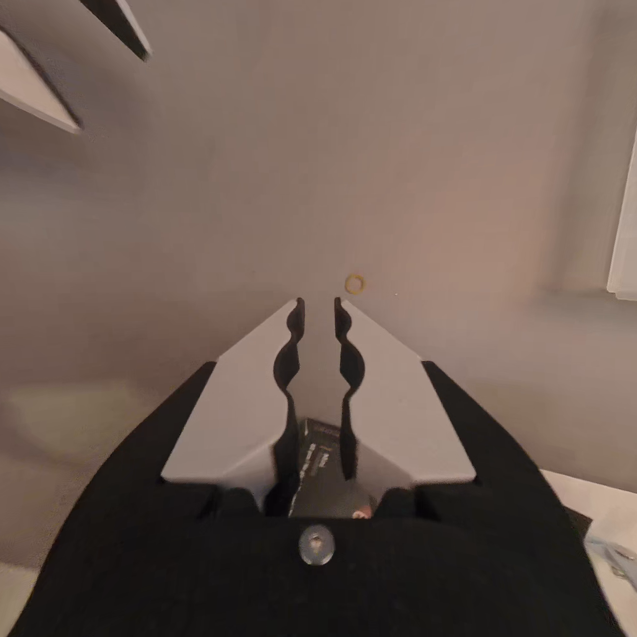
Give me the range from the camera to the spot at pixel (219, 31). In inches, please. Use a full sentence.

From where the picture was taken, the spot at pixel (219, 31) is about 7.6 inches away.

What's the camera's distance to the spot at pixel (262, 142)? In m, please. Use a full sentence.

The distance between the lens and the spot at pixel (262, 142) is 0.199 meters.

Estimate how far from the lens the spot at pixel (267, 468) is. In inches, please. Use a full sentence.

Along the camera's viewing axis, the spot at pixel (267, 468) is 2.6 inches out.

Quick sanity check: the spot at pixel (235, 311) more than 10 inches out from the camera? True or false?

False

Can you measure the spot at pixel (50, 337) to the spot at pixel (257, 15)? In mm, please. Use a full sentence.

A string stretched from the spot at pixel (50, 337) to the spot at pixel (257, 15) would measure 237 millimeters.

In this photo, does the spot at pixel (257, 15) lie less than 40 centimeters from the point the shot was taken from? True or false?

True

